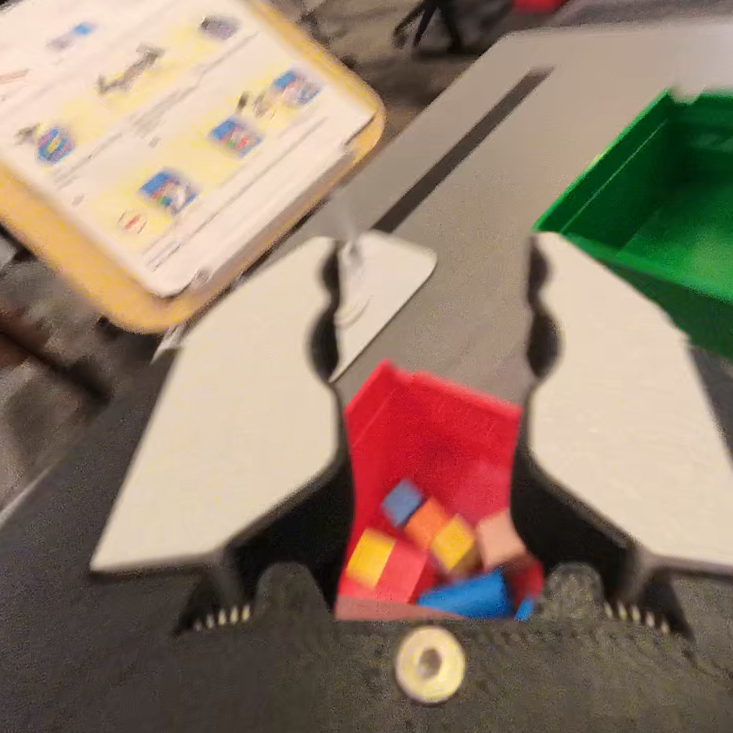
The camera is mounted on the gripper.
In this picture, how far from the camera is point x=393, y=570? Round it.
About 42 cm.
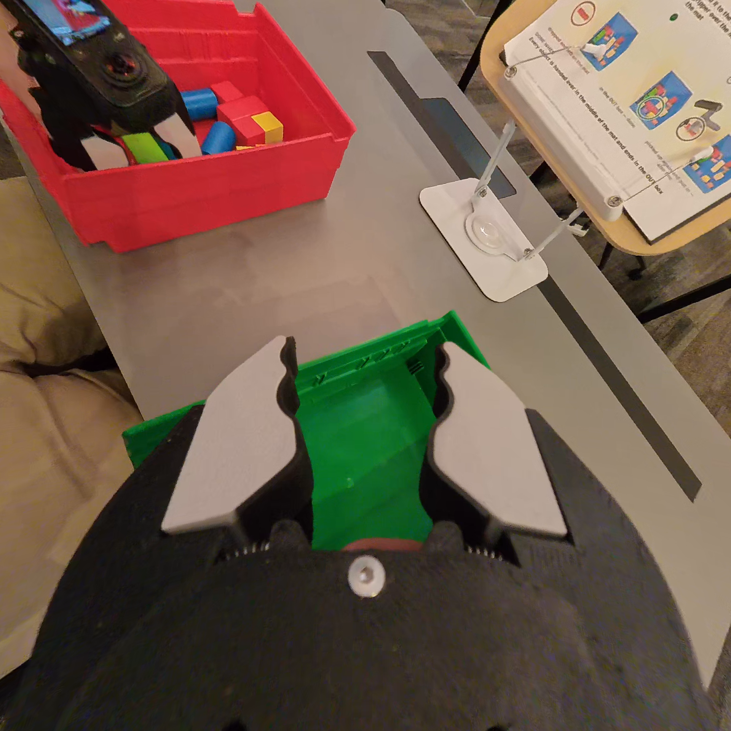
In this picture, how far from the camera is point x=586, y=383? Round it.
About 47 cm.
